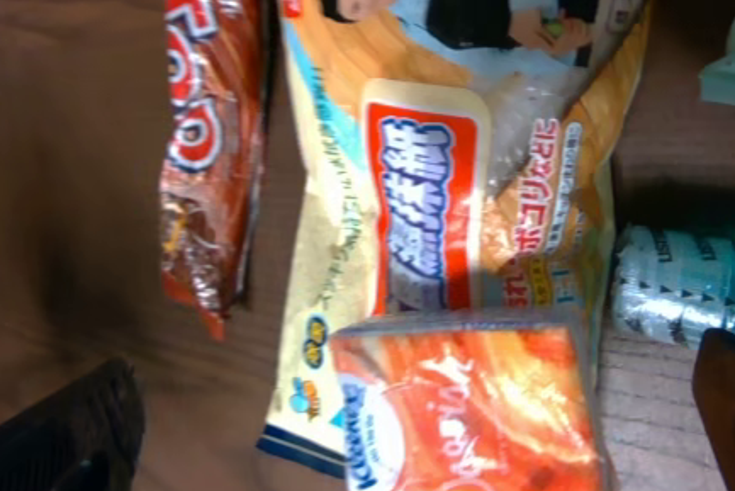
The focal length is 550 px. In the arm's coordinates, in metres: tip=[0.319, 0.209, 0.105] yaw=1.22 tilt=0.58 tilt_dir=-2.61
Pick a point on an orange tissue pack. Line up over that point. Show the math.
Orange tissue pack: at (467, 415)
Going straight down, the gripper lands at: (496, 310)
Error right in the picture ≈ -0.005 m
Error up in the picture ≈ -0.026 m
Picture right, in the arm's axes = (cos(yaw), sin(yaw)) = (cos(1.22), sin(1.22)) = (0.344, 0.939)
Picture up, in the arm's axes = (-sin(yaw), cos(yaw)) = (-0.939, 0.344)
Move = error right * picture right + error up * picture up = -0.005 * (0.344, 0.939) + (-0.026) * (-0.939, 0.344) = (0.023, -0.014) m
Target = tip + move = (0.319, 0.209) + (0.023, -0.014) = (0.342, 0.195) m
Distance to move = sqrt(0.023^2 + (-0.014)^2) = 0.027 m
Lined up before moving (within 0.02 m)? 0.027 >= 0.02, so no
